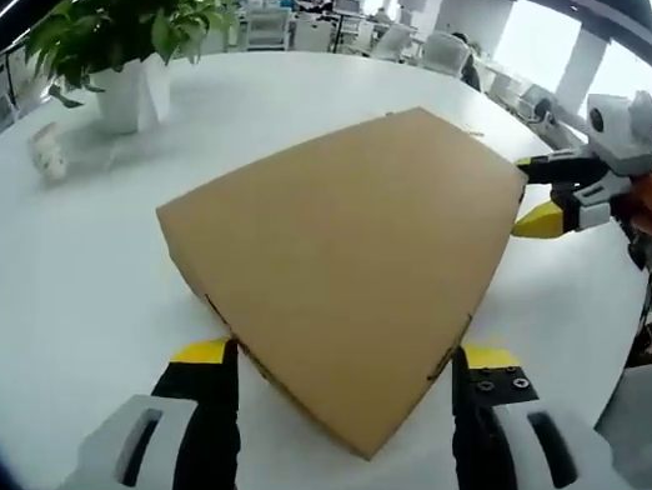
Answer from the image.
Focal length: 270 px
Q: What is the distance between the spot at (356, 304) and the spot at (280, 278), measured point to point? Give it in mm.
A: 33
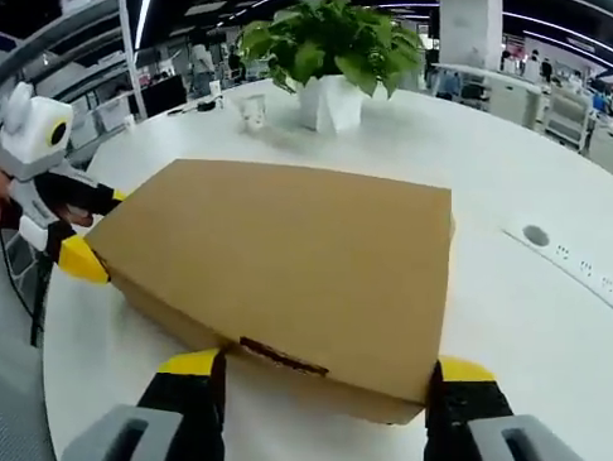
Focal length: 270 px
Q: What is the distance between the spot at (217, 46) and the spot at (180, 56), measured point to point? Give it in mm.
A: 877
